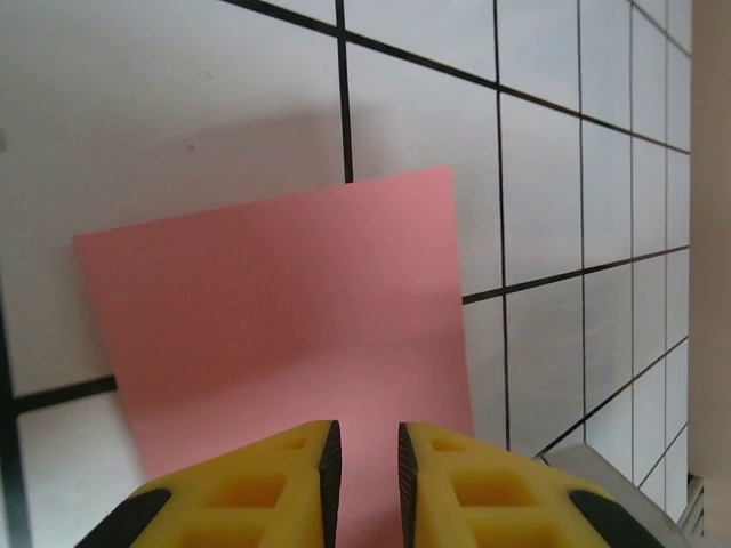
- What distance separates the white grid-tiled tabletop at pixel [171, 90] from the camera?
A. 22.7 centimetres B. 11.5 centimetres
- B
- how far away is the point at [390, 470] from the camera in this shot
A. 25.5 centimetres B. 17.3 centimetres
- B
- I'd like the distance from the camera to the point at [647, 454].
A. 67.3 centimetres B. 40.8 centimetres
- B
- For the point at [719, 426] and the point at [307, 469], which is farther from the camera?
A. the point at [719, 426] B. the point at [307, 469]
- A
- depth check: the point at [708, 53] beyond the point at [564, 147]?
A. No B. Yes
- B
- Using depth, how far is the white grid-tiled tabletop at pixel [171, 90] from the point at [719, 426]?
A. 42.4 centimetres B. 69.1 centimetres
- B
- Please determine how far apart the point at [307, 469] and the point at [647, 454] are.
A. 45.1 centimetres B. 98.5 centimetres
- A
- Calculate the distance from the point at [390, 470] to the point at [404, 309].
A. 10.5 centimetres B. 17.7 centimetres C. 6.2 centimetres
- C
